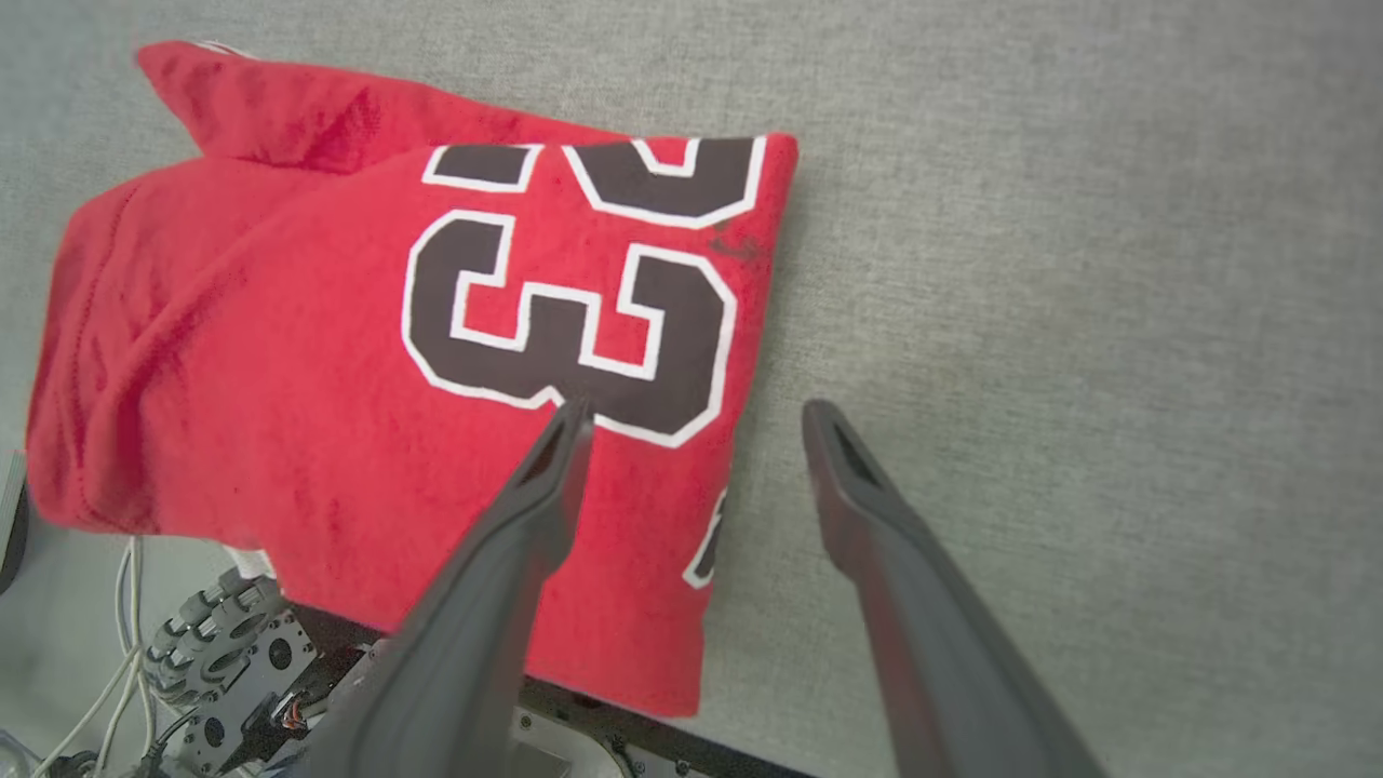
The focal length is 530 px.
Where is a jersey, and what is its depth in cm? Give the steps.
Position in the image: (269, 325)
Opposite edges: (353, 619), (447, 93)
Size in pixels = √((447 − 353)² + (619 − 93)²) = 534 px
Actual size ≈ 16.0 cm
Distance = focal length × actual size / size in pixels = 530 × 16.0 / 534 = 15.9 cm
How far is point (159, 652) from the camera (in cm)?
38.3
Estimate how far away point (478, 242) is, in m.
0.127
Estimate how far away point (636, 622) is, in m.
0.136
